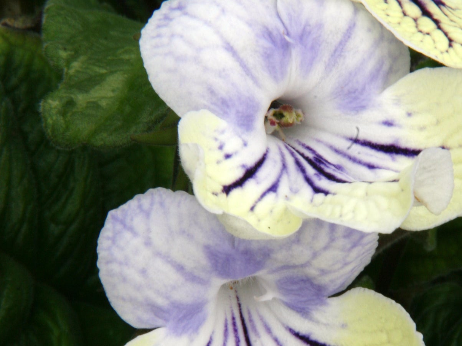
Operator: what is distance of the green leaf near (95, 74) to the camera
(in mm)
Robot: 162 mm.
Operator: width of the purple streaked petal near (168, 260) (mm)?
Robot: 19 mm.
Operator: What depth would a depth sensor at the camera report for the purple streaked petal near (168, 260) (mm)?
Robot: 151 mm.
